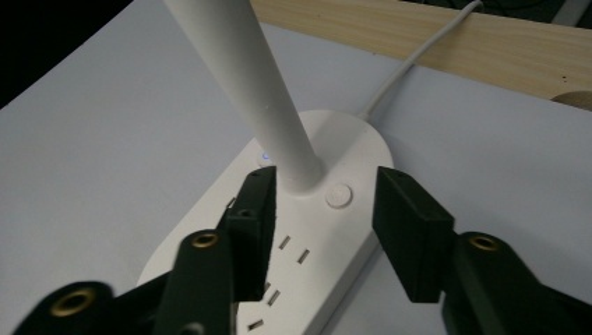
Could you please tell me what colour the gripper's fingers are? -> The gripper's fingers are black.
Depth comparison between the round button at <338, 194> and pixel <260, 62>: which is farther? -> the round button at <338, 194>
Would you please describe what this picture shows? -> A black two-fingered gripper is held over a white power strip with slotted outlets, a round button, an upright white post and a cable, all on a pale surface with a wooden strip behind it.
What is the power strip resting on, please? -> On a pale, flat surface.
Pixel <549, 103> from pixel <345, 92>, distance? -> roughly 0.130 m
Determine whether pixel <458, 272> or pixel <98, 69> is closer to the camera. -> pixel <458, 272>
